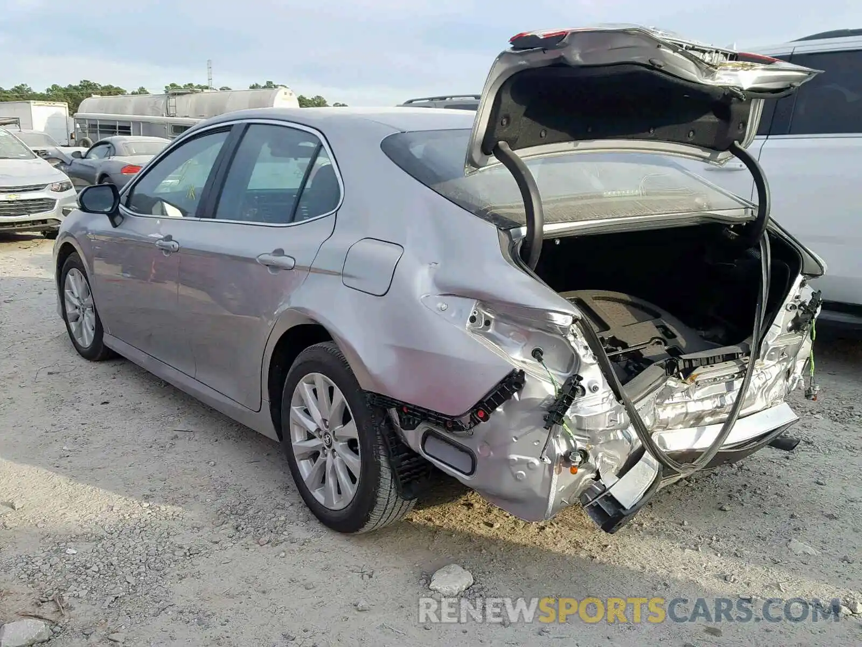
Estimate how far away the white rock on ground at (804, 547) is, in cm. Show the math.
Endpoints: (787, 543), (817, 554)
Actual size ≈ 12.5 cm
Size in the image = √((817 − 787)² + (554 − 543)²) = 32 px
Focal length ≈ 750 px
Distance = focal length × actual size / size in the image = 750 × 12.5 / 32 = 293.0 cm
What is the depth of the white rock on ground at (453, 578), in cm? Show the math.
Endpoints: (429, 582), (473, 581)
Actual size ≈ 16.4 cm
Size in the image = √((473 − 429)² + (582 − 581)²) = 44 px
Distance = focal length × actual size / size in the image = 750 × 16.4 / 44 = 279.5 cm
